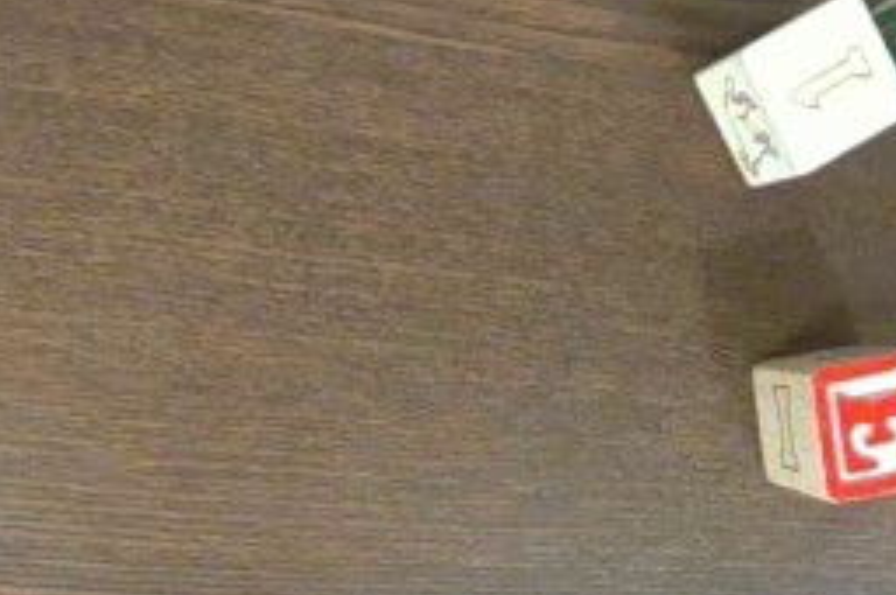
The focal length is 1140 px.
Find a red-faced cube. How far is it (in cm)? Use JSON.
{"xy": [855, 446], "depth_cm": 25.0}
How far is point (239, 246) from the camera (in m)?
0.265
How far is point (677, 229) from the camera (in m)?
0.274
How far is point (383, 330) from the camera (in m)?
0.269
